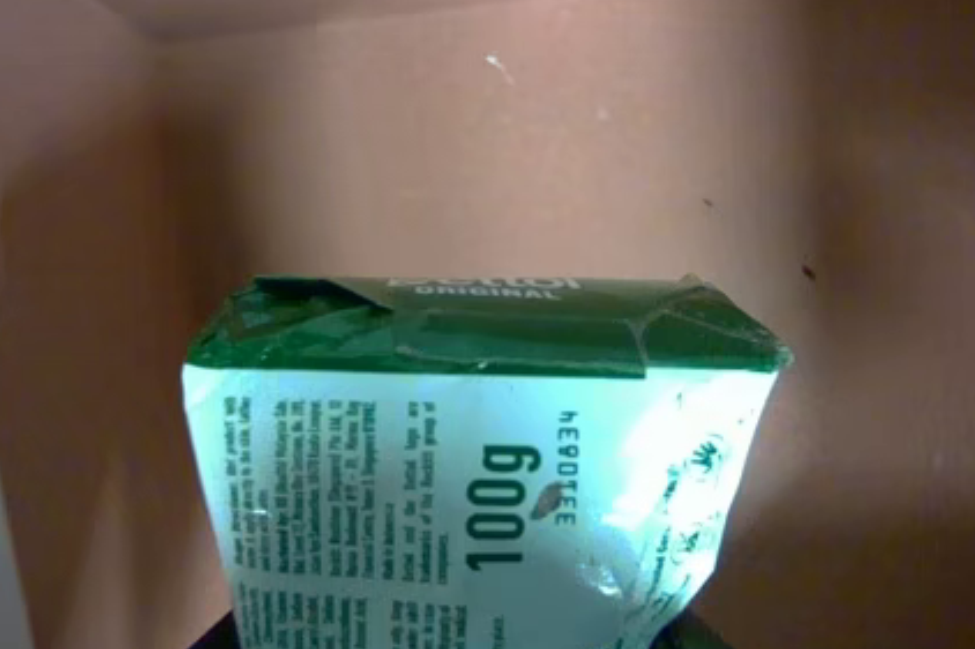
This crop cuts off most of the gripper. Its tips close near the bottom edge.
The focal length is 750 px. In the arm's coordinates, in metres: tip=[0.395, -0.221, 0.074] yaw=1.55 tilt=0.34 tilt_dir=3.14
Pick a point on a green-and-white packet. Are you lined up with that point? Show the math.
Green-and-white packet: at (488, 516)
Where the gripper would land: (458, 622)
Gap right in the picture ≈ 0.003 m
Gap up in the picture ≈ 0.022 m
Picture right, in the arm's axes = (cos(yaw), sin(yaw)) = (cos(1.55), sin(1.55)) = (0.021, 1.000)
Picture up, in the arm's axes = (-sin(yaw), cos(yaw)) = (-1.000, 0.021)
Move = gap right × picture right + gap up × picture up = 0.003 × (0.021, 1.000) + 0.022 × (-1.000, 0.021) = (-0.022, 0.003) m
Target = tip + move = (0.395, -0.221) + (-0.022, 0.003) = (0.373, -0.218) m
Length of the move = √((-0.022)² + 0.003²) = 0.022 m
Lined up (within 0.02 m)? 0.022 ≥ 0.02, so no
